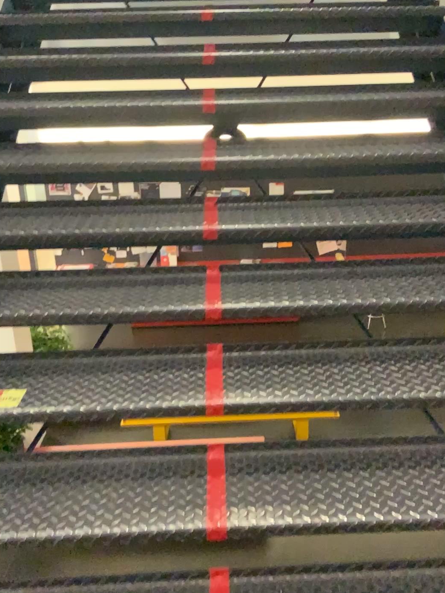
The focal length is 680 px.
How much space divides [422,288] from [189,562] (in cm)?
109

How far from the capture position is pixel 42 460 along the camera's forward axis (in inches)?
74.1

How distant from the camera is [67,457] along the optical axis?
188cm

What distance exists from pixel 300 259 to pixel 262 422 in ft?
2.19

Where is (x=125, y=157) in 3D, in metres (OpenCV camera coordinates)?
(-0.37, -0.53, 2.63)

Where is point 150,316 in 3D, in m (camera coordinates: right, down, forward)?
(-0.23, 0.07, 2.17)

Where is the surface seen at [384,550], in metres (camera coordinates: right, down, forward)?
(0.40, 0.63, 1.64)

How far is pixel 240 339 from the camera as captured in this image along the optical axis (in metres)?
2.13

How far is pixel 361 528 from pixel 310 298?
765 millimetres

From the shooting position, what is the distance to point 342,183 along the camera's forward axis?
8.33 ft

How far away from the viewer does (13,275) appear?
2.28 metres

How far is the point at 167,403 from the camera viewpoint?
1.85m

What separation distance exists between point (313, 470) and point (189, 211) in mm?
1043

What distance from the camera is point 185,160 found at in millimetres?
2607

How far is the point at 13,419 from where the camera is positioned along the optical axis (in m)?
1.87

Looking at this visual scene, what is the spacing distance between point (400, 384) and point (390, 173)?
1005 millimetres

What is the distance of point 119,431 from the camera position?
1.88m

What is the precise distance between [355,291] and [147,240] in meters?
0.72
